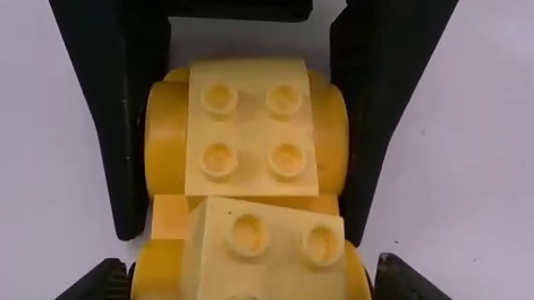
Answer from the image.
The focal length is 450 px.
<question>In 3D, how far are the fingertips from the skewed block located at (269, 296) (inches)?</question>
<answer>0.3</answer>
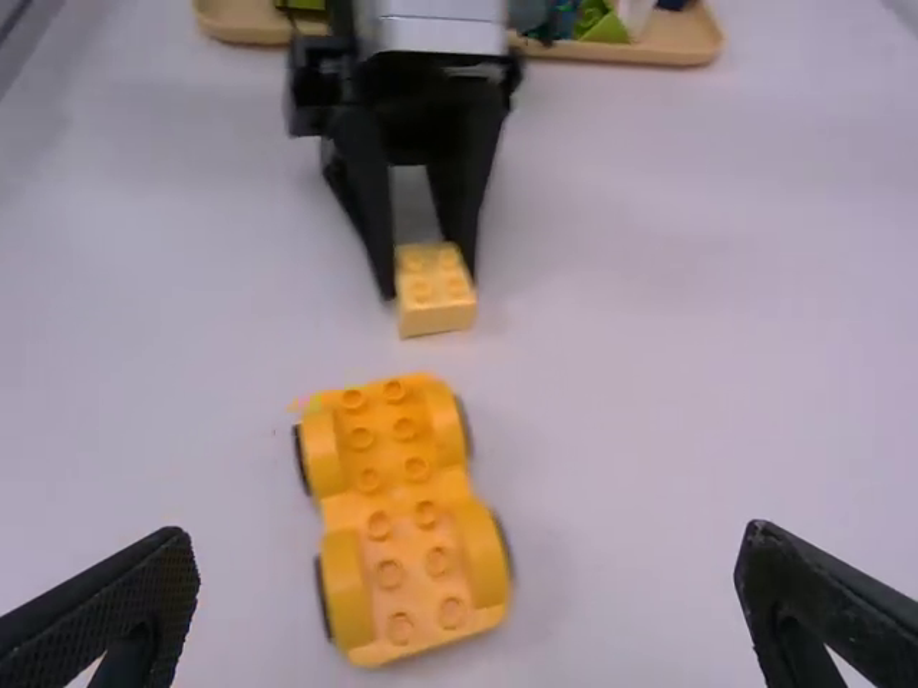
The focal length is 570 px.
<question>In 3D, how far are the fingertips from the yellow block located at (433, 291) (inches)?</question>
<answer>6.3</answer>
